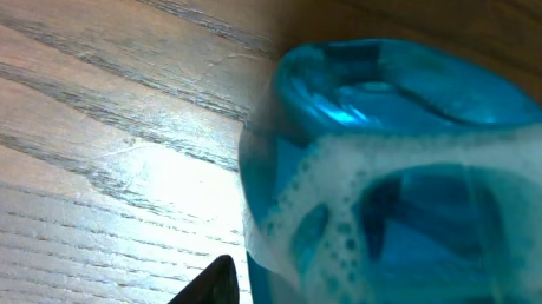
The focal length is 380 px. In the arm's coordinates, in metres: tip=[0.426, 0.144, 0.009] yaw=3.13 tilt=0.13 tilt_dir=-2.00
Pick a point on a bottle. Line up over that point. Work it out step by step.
Bottle: pixel (435, 251)
Spot straight below the gripper: (321, 245)
Offset right in the picture ~ 0.022 m
Offset up in the picture ~ 0.017 m
Picture right, in the arm's axes = (cos(yaw), sin(yaw)) = (cos(3.13), sin(3.13)) = (-1.000, 0.012)
Picture up, in the arm's axes = (-sin(yaw), cos(yaw)) = (-0.012, -1.000)
Move = offset right * picture right + offset up * picture up = 0.022 * (-1.000, 0.012) + 0.017 * (-0.012, -1.000) = (-0.022, -0.017) m
Goal = tip + move = (0.426, 0.144) + (-0.022, -0.017) = (0.404, 0.127) m
Distance to move = sqrt((-0.022)**2 + (-0.017)**2) = 0.028 m
Lined up before moving (within 0.02 m)? 0.028 >= 0.02, so no
